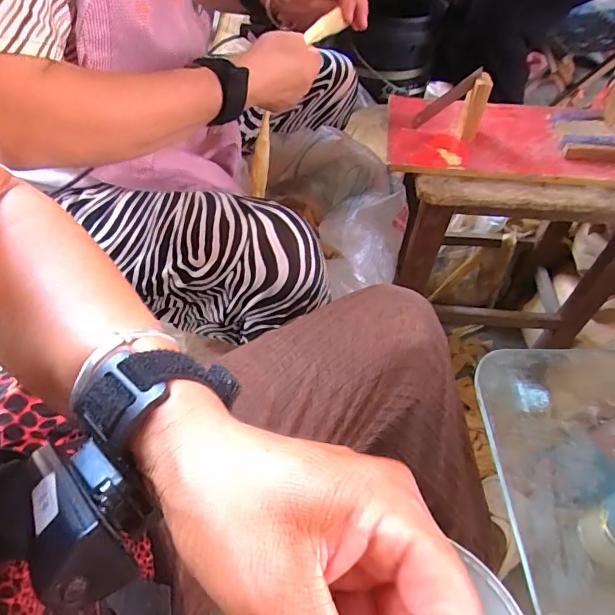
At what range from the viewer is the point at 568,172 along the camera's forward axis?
57.9 centimetres

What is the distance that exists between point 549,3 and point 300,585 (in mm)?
1318

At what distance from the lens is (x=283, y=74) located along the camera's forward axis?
455 mm

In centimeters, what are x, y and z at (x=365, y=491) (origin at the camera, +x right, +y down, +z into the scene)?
(1.9, 5.9, 14.9)

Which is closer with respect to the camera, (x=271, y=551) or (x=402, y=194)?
(x=271, y=551)

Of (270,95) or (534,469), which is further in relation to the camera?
(270,95)

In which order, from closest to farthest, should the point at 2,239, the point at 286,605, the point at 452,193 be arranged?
the point at 286,605 → the point at 2,239 → the point at 452,193

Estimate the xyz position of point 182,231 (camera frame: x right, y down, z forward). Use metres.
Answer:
(-0.132, -0.081, 0.490)

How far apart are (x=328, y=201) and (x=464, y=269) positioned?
0.312 m

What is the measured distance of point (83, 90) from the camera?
36.2 centimetres

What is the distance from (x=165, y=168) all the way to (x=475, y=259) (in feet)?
2.069

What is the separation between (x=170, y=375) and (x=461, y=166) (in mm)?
506

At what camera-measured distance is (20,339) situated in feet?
0.738

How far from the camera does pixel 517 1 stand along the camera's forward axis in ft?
3.501

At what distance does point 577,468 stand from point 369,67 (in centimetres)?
114.7

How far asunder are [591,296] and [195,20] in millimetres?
674

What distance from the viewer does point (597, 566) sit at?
23.57 inches

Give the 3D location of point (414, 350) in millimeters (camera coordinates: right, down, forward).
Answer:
(93, 37, 403)

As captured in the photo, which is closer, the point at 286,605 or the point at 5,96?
the point at 286,605

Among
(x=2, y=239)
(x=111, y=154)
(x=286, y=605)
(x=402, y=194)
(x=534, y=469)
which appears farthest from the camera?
(x=402, y=194)

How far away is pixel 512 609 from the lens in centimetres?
43.6

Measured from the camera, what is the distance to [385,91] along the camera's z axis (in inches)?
49.99

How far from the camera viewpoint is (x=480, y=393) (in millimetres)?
353
